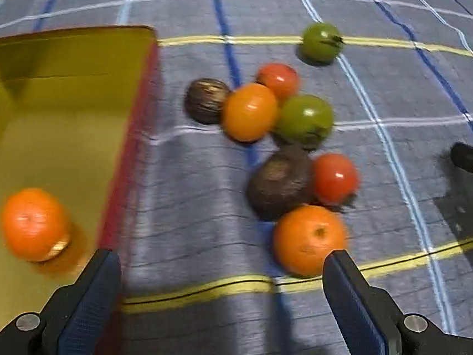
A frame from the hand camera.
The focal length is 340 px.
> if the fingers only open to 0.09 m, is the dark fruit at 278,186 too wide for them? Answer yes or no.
no
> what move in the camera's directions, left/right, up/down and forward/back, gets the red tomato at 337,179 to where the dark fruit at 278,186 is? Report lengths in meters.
0.035 left, 0.003 down and 0.005 back
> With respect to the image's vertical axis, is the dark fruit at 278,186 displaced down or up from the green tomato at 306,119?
down
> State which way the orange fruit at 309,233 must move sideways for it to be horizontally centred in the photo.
left
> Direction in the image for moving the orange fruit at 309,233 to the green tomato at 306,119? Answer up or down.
up
